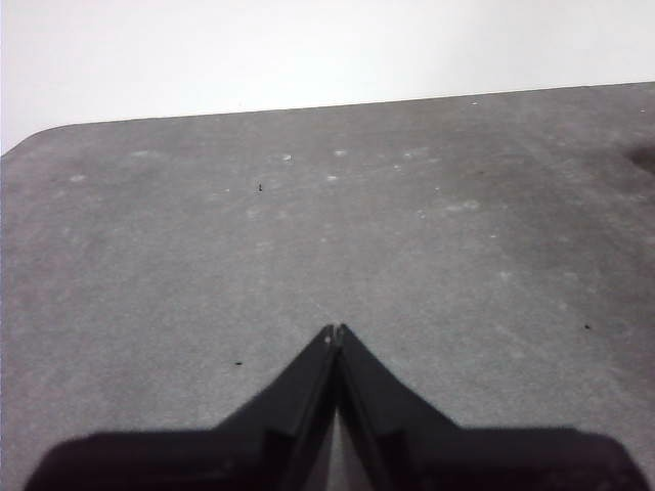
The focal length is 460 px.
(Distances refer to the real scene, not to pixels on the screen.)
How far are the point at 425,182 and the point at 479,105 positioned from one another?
284mm

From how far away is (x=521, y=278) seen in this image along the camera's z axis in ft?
1.113

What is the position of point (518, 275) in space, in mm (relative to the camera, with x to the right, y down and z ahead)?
(135, 22, 343)

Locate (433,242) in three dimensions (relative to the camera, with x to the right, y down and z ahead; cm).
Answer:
(8.2, -0.3, 38.6)

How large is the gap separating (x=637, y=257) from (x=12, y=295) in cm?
47.3

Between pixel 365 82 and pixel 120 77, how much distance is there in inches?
14.27

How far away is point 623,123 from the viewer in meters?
0.604

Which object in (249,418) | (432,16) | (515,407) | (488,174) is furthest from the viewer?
(432,16)

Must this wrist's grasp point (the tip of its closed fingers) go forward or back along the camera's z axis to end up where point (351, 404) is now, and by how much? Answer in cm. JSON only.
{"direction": "back", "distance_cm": 3.8}

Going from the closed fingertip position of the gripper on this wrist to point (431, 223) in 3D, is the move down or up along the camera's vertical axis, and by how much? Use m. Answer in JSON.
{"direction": "up", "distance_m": 0.047}

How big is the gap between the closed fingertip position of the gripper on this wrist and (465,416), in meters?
0.145

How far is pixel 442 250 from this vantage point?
1.235ft

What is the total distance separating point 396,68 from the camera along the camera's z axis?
71.8 centimetres

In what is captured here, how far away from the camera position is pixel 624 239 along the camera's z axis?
1.234 ft

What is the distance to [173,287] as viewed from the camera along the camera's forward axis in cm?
35.0

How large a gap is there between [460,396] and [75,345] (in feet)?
0.796

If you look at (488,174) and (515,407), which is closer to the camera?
(515,407)

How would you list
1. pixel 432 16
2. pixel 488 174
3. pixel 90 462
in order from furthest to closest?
pixel 432 16, pixel 488 174, pixel 90 462

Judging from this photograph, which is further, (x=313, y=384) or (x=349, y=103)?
(x=349, y=103)

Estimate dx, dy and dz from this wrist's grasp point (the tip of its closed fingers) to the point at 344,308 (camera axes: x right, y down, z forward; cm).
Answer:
(0.6, 1.6, 18.8)

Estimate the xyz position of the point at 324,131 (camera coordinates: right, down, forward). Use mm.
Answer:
(-14, -157, 635)

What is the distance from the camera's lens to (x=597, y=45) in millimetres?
736

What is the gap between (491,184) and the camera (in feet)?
1.553

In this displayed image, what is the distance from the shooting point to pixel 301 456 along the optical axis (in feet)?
0.258

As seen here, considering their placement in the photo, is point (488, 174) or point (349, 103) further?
point (349, 103)

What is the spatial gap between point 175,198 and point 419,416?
17.42 inches

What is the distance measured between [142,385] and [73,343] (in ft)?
0.228
